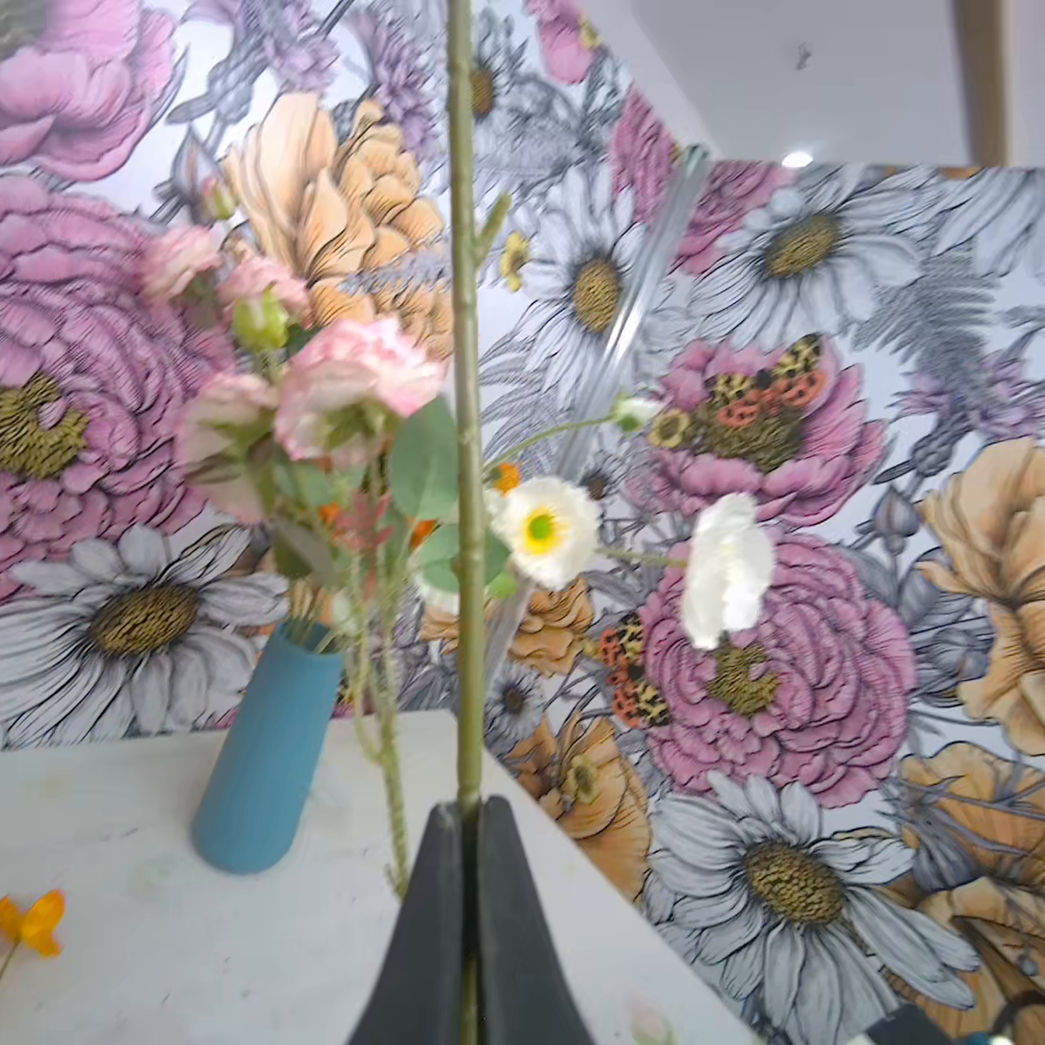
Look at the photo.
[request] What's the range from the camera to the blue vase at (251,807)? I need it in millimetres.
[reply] 539 mm
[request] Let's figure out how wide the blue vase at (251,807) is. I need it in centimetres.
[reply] 8.4 cm
